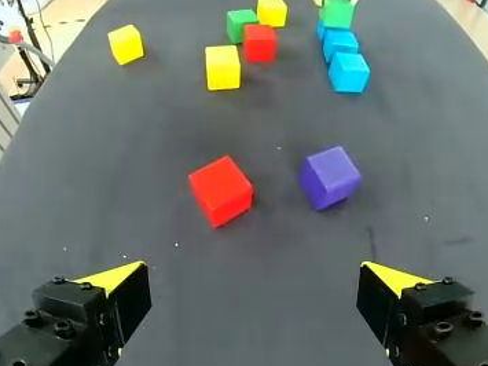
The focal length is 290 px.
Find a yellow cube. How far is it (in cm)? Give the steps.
Location: (223, 61)
Opposite edges: (207, 68), (240, 66)
Size in the image = sqrt((240 - 207)^2 + (68 - 66)^2) = 33 px
Real size: about 2.9 cm
Distance from the camera = focal length * real size / size in the image = 290 * 2.9 / 33 = 25.5 cm
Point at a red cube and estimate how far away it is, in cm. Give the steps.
Location: (220, 187)
Opposite edges: (200, 203), (245, 176)
Size in the image = sqrt((245 - 200)^2 + (203 - 176)^2) = 52 px
Real size: about 3.2 cm
Distance from the camera = focal length * real size / size in the image = 290 * 3.2 / 52 = 17.8 cm
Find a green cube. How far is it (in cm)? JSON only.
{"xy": [242, 17], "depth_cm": 29.7}
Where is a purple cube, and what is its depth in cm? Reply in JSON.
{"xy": [330, 175], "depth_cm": 18.7}
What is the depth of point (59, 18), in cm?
180.7
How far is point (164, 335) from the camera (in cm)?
15.0
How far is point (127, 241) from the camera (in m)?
0.182
